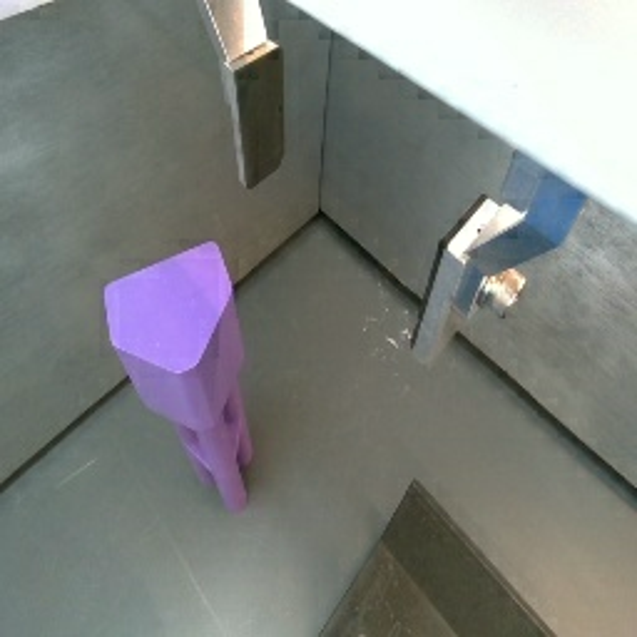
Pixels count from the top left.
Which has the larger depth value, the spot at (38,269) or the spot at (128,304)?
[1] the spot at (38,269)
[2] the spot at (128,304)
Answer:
[1]
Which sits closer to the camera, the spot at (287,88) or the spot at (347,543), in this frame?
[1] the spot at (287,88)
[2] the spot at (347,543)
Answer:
[2]
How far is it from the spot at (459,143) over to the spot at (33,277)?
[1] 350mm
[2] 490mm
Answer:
[1]
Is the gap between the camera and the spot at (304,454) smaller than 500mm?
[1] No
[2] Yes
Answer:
[2]
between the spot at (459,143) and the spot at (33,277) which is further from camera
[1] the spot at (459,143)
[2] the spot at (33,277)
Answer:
[1]
